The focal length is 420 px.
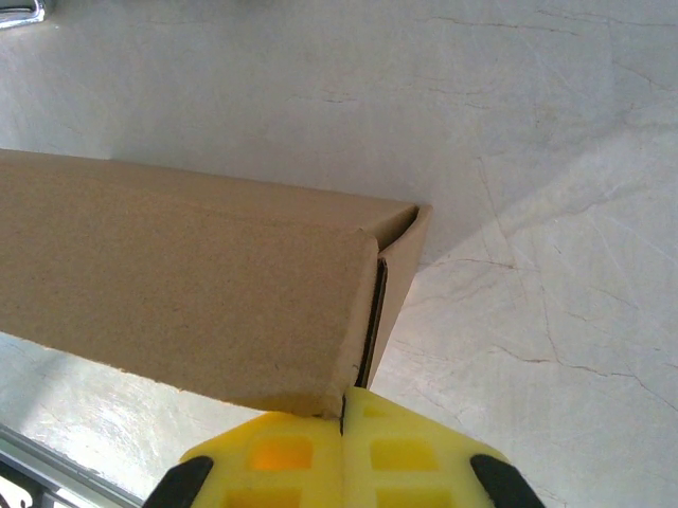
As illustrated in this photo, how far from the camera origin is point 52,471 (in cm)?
35.7

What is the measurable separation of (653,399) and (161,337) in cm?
23.9

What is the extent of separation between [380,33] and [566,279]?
0.508 feet

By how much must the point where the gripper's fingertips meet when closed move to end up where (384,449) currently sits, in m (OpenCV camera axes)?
(0.007, -0.002, -0.022)

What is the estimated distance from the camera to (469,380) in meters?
0.235

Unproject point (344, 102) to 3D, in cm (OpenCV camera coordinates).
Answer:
(0.6, -8.1, 21.8)

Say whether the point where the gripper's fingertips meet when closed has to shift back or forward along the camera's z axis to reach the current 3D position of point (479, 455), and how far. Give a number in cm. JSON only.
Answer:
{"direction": "back", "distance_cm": 2.9}

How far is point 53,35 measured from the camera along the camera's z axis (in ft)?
0.843

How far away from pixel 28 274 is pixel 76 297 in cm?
1.7

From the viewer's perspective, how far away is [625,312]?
20.5cm

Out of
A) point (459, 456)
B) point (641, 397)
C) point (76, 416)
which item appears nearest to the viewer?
point (459, 456)

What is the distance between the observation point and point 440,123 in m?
0.208

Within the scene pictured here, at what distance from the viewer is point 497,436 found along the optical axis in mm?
238

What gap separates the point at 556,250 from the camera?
0.678 ft

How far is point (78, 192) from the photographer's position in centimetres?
11.5

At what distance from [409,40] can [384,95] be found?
2.8 cm

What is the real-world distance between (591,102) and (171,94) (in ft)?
0.731

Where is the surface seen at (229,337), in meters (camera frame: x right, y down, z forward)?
(-0.023, 0.018, 0.090)

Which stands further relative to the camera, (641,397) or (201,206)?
(641,397)

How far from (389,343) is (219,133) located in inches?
6.19

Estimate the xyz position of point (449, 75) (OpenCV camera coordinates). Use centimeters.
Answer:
(5.6, -8.8, 20.2)

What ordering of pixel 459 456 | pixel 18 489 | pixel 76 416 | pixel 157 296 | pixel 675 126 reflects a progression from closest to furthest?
pixel 459 456 < pixel 157 296 < pixel 675 126 < pixel 76 416 < pixel 18 489

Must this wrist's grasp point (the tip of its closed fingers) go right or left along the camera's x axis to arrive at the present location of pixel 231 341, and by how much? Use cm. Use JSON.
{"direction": "left", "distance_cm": 2.4}

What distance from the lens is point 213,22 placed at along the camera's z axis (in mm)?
228

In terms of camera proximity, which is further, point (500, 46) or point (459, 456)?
point (500, 46)

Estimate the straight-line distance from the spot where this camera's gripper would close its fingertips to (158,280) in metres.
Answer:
0.053

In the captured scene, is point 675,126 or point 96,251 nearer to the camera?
point 96,251
